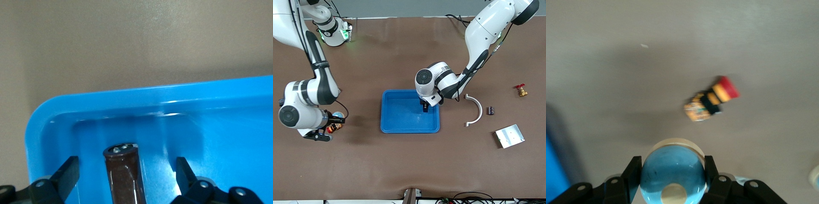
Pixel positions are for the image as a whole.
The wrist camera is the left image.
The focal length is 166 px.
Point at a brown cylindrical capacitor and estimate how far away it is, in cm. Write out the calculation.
Pixel: (124, 183)
Endpoints: (108, 177), (140, 172)
Apparent size = √((140 - 108)² + (177 - 172)²) = 32 px
Real size ≈ 2.6 cm
Depth = focal length · real size / apparent size = 166 · 2.6 / 32 = 13.5 cm
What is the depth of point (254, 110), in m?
0.142
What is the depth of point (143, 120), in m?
0.149
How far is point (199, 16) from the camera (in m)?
0.144
